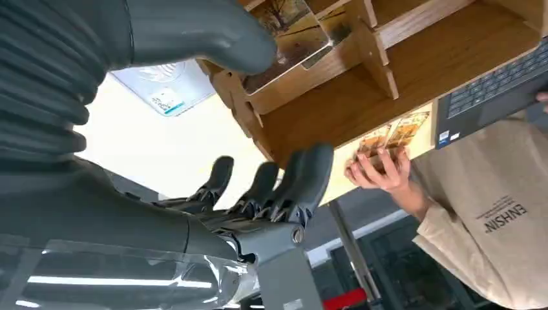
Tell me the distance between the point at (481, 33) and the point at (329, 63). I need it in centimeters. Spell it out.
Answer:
eleven centimetres
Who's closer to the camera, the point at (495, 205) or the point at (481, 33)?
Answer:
the point at (481, 33)
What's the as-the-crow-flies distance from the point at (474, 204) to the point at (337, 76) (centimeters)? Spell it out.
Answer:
sixty-four centimetres
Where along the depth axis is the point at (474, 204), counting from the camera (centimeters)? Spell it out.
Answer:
sixty-eight centimetres
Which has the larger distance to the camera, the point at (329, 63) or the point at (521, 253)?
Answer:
the point at (521, 253)
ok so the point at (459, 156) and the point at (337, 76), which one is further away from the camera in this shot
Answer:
the point at (459, 156)
